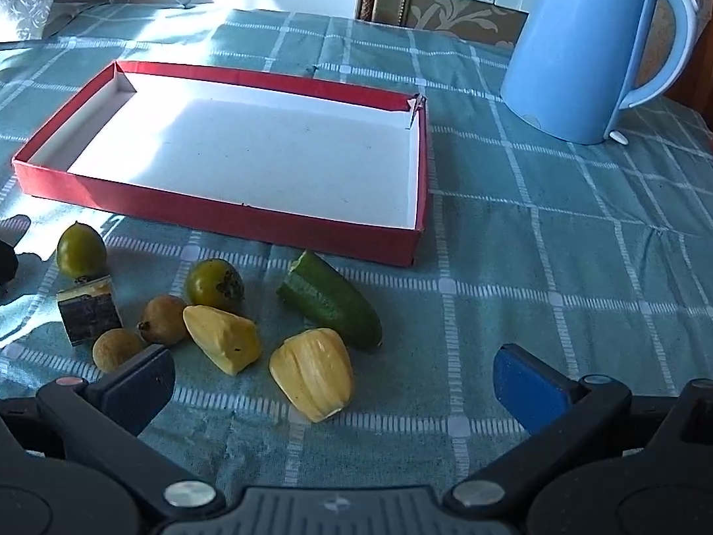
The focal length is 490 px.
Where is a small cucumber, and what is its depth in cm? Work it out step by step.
Position in the image: (312, 287)
Opposite edges: (289, 270), (381, 336)
Size in the image = sqrt((381 - 289)^2 + (336 - 270)^2) = 113 px
Actual size: about 6.7 cm
Depth = focal length * actual size / size in the image = 490 * 6.7 / 113 = 29.1 cm
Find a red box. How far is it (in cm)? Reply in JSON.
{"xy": [282, 159], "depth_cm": 41.1}
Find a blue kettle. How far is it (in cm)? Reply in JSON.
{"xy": [579, 46], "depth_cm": 46.6}
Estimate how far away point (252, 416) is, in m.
0.250
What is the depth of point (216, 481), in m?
0.219
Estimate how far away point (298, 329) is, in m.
0.296
